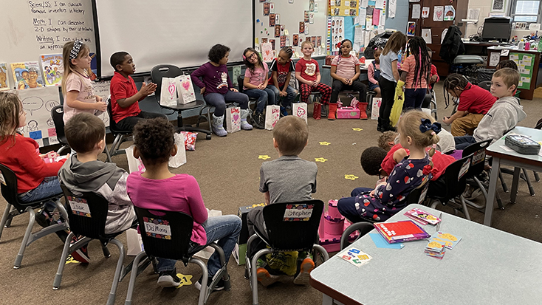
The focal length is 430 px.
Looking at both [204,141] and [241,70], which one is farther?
[241,70]

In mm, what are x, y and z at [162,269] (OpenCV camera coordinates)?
(-545, 592, 2190)

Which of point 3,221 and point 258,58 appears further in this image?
point 258,58

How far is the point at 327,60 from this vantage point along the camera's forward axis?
6.80 meters

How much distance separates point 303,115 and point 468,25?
18.2ft

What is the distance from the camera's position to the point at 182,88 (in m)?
4.73

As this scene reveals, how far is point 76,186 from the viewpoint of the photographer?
2129 mm

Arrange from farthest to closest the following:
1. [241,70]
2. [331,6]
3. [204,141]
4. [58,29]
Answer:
[331,6] > [241,70] > [204,141] > [58,29]

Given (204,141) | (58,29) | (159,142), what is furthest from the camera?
(204,141)

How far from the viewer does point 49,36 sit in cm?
409

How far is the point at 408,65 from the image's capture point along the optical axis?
4730 millimetres

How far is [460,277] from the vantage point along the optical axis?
52.5 inches

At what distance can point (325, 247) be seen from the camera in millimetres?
2574

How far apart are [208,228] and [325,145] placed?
2940 millimetres

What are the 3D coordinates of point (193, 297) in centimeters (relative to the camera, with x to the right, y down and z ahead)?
(-39, 74, 221)

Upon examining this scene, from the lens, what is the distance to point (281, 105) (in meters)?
6.04

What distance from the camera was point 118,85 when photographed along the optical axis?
3.97 meters

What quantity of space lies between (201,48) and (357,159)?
2455 millimetres

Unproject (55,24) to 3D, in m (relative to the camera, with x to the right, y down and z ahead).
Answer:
(-2.01, -1.20, 4.09)

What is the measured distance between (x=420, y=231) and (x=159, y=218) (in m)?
1.04

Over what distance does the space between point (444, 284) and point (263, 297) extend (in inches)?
44.3

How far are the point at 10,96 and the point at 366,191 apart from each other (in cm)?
213

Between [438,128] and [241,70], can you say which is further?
[241,70]
